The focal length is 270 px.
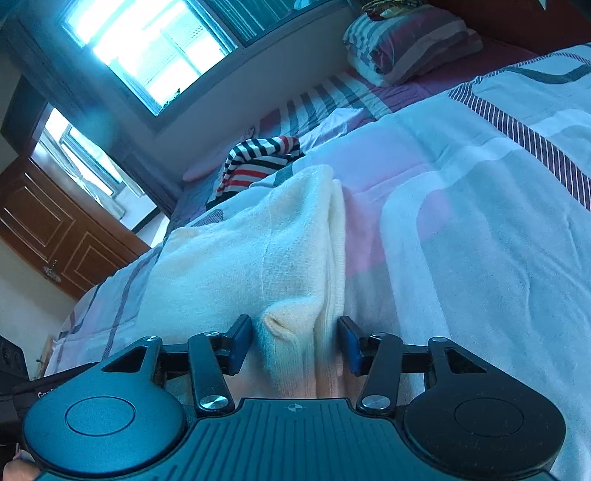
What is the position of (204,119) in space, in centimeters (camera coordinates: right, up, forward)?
(-58.5, 86.8, 156.1)

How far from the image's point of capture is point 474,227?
0.473 feet

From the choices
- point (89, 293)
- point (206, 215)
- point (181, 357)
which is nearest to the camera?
point (181, 357)

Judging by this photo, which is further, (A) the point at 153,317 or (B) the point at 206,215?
(B) the point at 206,215

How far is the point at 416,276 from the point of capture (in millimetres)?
153

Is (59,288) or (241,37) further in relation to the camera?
(59,288)

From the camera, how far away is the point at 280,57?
4.351 feet

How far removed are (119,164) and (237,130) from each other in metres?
0.86

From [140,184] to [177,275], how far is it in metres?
1.86

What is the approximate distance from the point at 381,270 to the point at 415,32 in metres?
1.09

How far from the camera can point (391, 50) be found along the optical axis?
2.640 feet

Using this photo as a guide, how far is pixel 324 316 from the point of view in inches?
5.09

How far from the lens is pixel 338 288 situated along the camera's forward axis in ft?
0.49

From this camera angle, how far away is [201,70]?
1.52 m

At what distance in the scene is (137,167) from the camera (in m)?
1.60

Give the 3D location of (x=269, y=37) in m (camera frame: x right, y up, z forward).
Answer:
(-0.148, 1.278, 1.251)

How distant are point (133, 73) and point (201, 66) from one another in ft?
1.78

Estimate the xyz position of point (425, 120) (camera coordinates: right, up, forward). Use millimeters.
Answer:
(131, 133, 230)

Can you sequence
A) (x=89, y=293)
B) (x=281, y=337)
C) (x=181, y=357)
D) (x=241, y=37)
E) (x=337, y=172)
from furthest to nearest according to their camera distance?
(x=241, y=37), (x=89, y=293), (x=337, y=172), (x=281, y=337), (x=181, y=357)

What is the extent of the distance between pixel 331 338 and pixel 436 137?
0.20 meters

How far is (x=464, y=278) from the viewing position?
0.436ft

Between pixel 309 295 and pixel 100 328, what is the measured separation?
0.47 metres

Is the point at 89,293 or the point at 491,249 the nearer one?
the point at 491,249
